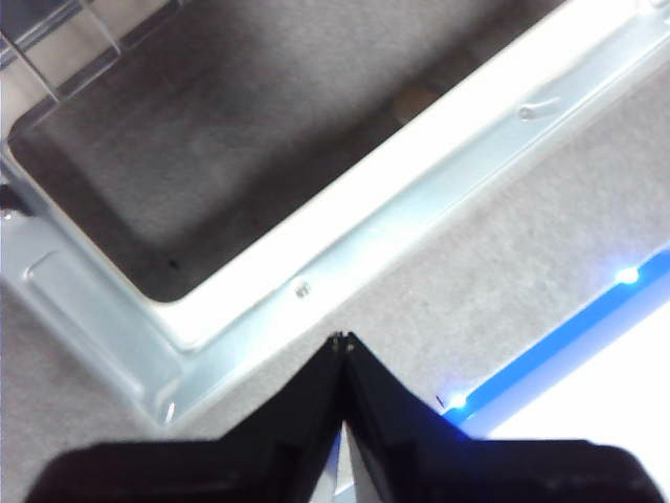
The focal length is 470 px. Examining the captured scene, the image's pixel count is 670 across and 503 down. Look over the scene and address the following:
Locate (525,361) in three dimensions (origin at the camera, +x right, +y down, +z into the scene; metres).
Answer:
(0.103, 0.062, 0.271)

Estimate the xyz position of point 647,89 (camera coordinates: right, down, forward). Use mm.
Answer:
(160, -85, 251)

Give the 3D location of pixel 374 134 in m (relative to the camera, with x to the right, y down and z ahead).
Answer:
(0.015, -0.058, 0.234)

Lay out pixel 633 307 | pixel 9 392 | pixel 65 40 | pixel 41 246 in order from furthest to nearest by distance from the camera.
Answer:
pixel 633 307 > pixel 9 392 > pixel 65 40 > pixel 41 246

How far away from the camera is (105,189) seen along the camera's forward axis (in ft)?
0.724

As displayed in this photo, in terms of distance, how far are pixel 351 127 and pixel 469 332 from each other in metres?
0.127

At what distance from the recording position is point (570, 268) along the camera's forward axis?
26.2 cm

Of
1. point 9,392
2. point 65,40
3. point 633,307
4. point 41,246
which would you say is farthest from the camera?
point 633,307

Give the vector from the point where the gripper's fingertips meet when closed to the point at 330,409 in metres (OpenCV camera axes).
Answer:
(-0.004, 0.002, -0.027)

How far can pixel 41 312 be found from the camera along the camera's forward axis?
0.184 metres

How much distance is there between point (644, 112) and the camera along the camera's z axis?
0.253m

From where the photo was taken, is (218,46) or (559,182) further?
(559,182)

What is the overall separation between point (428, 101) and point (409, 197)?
6.4 cm

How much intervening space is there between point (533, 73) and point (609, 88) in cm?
3.5

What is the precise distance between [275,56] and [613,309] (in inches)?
9.01

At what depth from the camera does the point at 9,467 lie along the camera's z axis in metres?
0.238

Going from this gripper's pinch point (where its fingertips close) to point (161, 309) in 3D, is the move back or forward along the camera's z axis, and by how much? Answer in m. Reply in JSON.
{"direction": "forward", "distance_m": 0.070}

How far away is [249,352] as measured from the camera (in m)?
0.201

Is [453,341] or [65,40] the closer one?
[65,40]

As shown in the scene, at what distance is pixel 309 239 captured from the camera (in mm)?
197

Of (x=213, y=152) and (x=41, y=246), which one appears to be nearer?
(x=41, y=246)

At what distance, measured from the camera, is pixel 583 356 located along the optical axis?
0.277 meters

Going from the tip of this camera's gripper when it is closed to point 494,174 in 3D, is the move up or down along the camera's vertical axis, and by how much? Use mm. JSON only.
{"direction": "up", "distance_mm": 63}

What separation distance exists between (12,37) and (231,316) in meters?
0.154

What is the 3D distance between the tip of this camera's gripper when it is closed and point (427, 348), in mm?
145

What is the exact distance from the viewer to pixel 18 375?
0.231m

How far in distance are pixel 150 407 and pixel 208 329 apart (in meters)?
0.039
